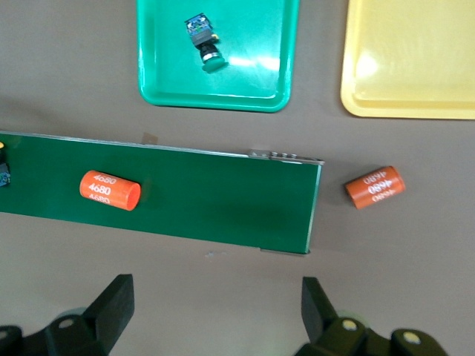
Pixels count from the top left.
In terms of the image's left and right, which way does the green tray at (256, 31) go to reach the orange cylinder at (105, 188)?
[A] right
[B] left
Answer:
[B]
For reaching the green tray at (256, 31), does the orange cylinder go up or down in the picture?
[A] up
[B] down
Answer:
[A]
